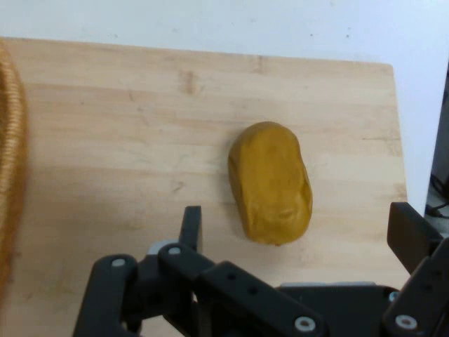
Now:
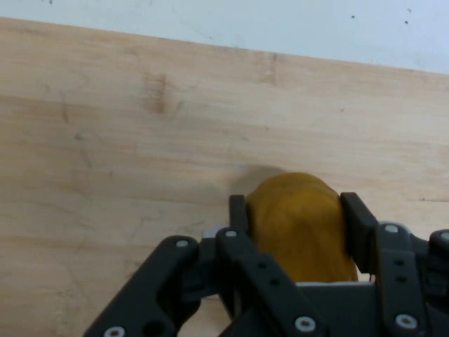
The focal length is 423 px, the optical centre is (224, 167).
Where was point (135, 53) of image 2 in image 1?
[172, 59]
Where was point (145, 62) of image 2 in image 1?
[179, 64]
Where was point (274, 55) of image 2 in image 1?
[260, 57]
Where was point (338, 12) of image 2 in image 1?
[301, 31]
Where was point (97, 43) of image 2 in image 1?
[149, 55]
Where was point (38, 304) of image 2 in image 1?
[119, 207]
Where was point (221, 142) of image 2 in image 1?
[229, 109]
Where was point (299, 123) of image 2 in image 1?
[278, 96]
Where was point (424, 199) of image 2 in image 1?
[364, 139]
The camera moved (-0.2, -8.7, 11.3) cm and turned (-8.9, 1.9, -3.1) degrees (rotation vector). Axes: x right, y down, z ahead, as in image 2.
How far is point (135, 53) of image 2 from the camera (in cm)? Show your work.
Match in image 1: (172, 59)
Lens distortion: small
Corrected for the turn = (172, 59) rotated by (8.9, -1.9, 3.1) degrees = (163, -18)
Parallax in y = -18 - 53 = -71 px
Pixels from centre = -18 - 167 = -185 px
Depth = (focal length * move down - pixels from centre * move ahead) / parallax = (423 * (-8.7) - (-185) * 11.3) / (-71) = (-3680.1 - (-2090.5)) / (-71) = -1589.6 / (-71) = 22.4 cm
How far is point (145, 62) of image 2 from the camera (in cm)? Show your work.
Match in image 1: (179, 64)
Lens distortion: small
Corrected for the turn = (179, 64) rotated by (8.9, -1.9, 3.1) degrees = (170, -12)
Parallax in y = -12 - 62 = -74 px
Pixels from centre = -12 - 167 = -179 px
Depth = (focal length * move down - pixels from centre * move ahead) / parallax = (423 * (-8.7) - (-179) * 11.3) / (-74) = (-3680.1 - (-2022.7)) / (-74) = -1657.4 / (-74) = 22.4 cm
